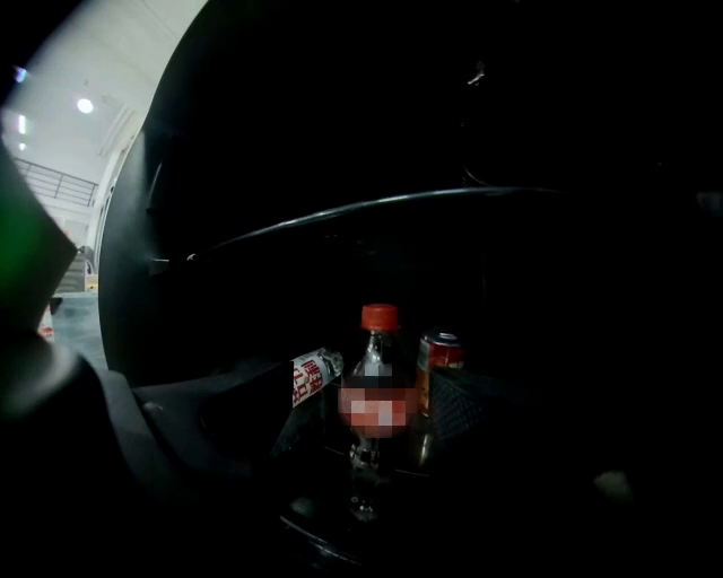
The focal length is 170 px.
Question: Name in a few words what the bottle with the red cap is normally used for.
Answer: Holding a drink

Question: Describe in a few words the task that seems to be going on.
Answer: Reaching for drinks in a dark space

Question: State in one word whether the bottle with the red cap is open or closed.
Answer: Closed

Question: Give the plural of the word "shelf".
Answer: The plural of "shelf" is "shelves".

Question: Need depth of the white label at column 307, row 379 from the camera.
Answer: 23.7 cm.

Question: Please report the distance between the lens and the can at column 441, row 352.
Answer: 20.8 cm.

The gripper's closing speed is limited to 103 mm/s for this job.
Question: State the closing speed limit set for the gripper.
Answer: The gripper's closing speed limit is 103 mm/s.

